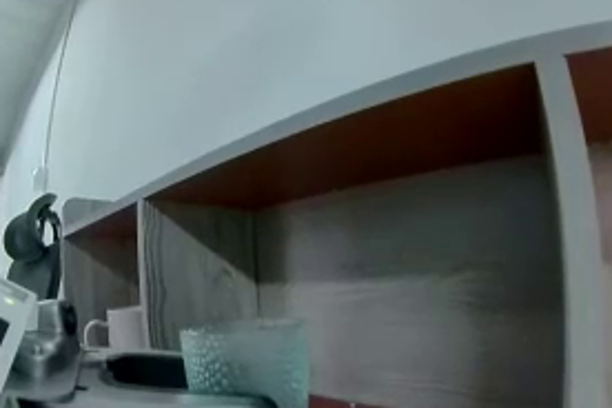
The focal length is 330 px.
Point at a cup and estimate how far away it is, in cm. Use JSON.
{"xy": [245, 358], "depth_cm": 16.0}
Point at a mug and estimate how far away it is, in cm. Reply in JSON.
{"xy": [123, 329], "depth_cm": 36.2}
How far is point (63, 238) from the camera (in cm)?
44.0
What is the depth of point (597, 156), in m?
0.193
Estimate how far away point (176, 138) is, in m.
0.494
